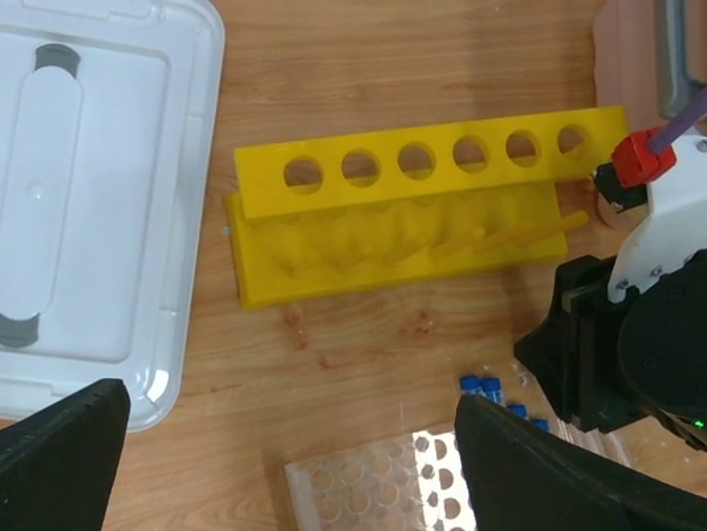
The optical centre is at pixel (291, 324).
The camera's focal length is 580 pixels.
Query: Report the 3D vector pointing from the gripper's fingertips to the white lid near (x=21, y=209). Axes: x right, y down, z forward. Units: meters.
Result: -0.175, -0.094, 0.222
